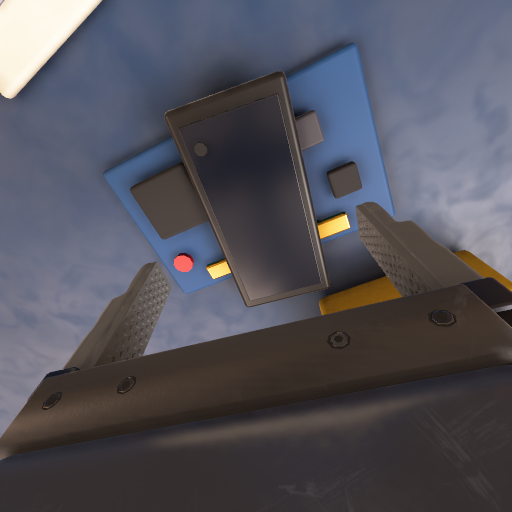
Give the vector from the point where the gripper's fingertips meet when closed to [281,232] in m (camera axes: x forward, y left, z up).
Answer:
(0.047, -0.018, 0.014)

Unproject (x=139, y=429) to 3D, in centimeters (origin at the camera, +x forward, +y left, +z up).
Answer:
(5.7, 2.4, -3.5)

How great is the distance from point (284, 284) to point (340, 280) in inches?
2.29

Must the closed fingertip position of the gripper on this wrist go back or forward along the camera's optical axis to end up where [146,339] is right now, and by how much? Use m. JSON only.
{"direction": "back", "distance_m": 0.027}

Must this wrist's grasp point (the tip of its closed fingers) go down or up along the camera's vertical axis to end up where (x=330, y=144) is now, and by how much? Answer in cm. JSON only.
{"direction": "up", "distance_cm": 7.2}

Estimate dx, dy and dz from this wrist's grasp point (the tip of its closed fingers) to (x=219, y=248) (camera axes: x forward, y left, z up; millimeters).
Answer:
(74, 30, 3)

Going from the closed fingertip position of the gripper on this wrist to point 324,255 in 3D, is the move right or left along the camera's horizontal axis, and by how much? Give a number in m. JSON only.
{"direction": "right", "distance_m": 0.058}

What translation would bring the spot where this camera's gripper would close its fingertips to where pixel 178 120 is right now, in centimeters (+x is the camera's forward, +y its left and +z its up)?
(1.0, 4.6, 7.7)

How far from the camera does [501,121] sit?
18.8 centimetres

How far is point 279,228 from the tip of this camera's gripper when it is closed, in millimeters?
51

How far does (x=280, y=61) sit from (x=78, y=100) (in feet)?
0.447

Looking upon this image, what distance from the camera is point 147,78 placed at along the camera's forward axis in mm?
182

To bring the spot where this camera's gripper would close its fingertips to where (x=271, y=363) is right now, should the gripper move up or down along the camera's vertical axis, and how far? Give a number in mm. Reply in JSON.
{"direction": "down", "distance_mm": 26}

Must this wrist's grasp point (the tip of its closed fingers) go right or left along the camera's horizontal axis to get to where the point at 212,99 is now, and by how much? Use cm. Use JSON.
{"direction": "left", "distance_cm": 2.5}

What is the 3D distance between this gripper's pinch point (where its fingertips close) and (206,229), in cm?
7.9

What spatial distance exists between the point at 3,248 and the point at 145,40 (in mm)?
210

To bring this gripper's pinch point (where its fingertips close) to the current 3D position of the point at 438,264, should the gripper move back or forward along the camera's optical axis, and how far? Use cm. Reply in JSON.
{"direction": "back", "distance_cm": 6.9}

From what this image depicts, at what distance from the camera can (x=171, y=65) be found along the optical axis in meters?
0.178

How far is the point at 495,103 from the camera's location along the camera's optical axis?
0.183 m

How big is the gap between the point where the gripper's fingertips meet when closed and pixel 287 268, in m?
0.069
